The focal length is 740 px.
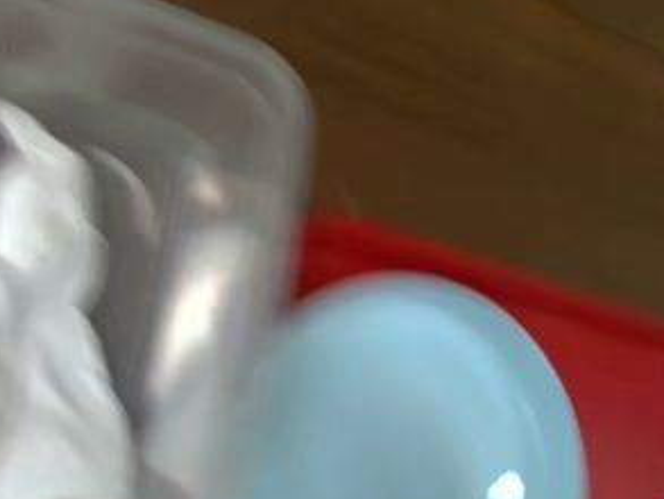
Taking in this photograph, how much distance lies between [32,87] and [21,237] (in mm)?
64

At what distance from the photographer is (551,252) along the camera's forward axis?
38.1cm

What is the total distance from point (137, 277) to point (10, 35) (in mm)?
104

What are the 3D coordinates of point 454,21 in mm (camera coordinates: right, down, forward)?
(60, -112, 372)

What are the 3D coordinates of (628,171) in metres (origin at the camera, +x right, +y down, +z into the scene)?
(0.160, -0.042, 0.410)

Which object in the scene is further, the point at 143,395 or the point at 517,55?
the point at 517,55

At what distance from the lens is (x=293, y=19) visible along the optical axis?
33.5cm

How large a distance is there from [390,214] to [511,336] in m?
0.082

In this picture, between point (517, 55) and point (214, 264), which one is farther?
point (517, 55)

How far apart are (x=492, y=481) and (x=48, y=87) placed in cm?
26.1

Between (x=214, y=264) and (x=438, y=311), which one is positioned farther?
(x=438, y=311)

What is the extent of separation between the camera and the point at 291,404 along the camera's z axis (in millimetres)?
307

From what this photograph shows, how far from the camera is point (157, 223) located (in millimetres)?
290

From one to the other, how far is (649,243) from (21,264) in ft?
1.060

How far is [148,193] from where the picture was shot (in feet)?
0.951

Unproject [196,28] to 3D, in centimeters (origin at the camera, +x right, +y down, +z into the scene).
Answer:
(-5.8, -9.4, 31.5)

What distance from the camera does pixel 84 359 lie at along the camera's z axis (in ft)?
0.862

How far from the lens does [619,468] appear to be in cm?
38.0

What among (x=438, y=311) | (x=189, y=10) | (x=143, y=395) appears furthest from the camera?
(x=438, y=311)

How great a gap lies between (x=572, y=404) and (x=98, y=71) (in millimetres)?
272

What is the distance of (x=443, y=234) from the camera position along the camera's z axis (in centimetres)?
35.4

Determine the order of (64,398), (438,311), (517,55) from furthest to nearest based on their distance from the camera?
(517,55) > (438,311) > (64,398)

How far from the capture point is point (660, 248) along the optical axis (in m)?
0.413
